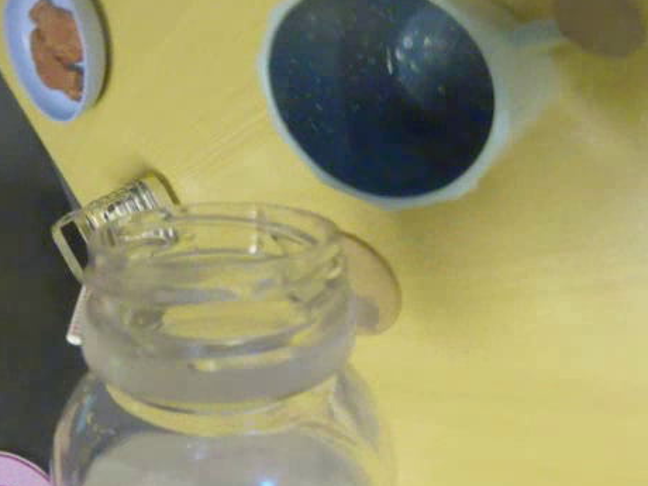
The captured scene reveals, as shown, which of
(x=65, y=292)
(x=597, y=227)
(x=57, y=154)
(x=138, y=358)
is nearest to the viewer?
(x=138, y=358)

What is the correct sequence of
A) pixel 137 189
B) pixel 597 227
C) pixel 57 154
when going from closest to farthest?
pixel 597 227
pixel 137 189
pixel 57 154

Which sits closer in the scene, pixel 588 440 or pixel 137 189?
pixel 588 440

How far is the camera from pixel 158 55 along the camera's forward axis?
1.076 feet

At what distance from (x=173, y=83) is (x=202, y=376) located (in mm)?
339

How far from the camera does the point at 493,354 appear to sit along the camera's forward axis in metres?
0.27

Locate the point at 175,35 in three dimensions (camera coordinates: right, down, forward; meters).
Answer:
(-0.100, -0.187, 0.307)

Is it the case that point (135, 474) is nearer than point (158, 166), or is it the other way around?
point (135, 474)

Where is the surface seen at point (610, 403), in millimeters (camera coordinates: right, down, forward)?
(177, 94, 221)

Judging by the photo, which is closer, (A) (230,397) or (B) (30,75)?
(A) (230,397)

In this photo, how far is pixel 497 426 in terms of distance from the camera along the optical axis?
29.7 centimetres

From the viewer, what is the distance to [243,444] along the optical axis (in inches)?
2.73

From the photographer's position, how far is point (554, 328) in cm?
23.3

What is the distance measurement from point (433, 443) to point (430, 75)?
333 millimetres

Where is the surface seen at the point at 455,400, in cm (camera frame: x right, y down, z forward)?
(10.3, 12.8, 31.6)

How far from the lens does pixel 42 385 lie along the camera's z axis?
57.8cm

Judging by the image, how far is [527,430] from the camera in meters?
0.28

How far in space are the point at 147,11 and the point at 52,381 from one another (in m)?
0.61

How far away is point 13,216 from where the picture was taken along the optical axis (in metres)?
0.59

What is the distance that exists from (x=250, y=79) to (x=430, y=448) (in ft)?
1.21

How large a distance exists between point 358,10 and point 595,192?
13.1 cm

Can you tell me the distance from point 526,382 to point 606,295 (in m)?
0.10

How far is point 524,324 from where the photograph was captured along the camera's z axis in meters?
0.25
